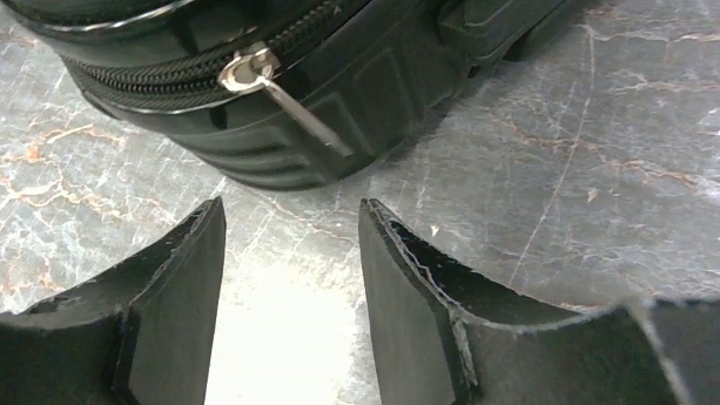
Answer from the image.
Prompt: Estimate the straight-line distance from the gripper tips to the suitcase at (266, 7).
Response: 63 mm

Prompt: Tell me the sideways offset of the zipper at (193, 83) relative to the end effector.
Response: left 23 mm

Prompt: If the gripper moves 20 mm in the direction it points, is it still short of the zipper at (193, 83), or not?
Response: no

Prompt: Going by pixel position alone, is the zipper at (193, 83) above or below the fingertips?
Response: above

